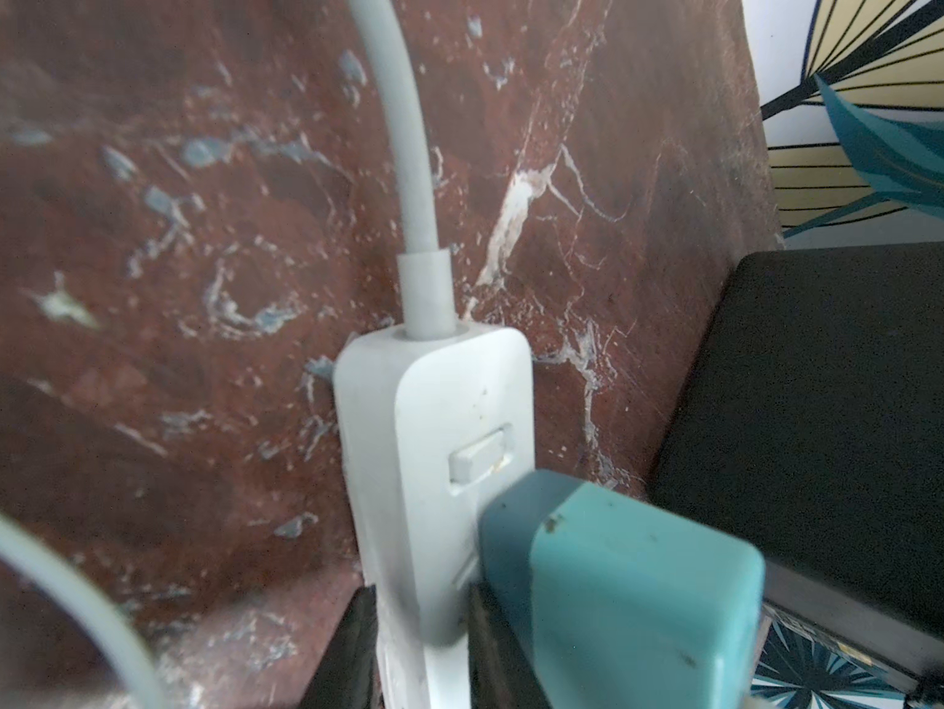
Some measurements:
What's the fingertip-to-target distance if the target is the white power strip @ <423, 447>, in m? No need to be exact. 0.04 m
